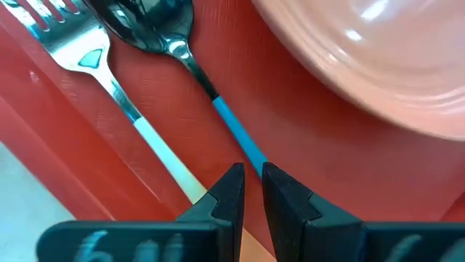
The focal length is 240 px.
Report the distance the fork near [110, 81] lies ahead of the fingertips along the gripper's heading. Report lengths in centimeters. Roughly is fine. 1 cm
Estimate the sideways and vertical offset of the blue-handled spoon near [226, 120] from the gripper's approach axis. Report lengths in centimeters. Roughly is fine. left 1 cm; up 2 cm
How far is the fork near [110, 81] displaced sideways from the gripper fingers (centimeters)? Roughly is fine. left 7 cm
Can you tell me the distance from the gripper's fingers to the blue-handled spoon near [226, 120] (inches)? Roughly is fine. 1 in
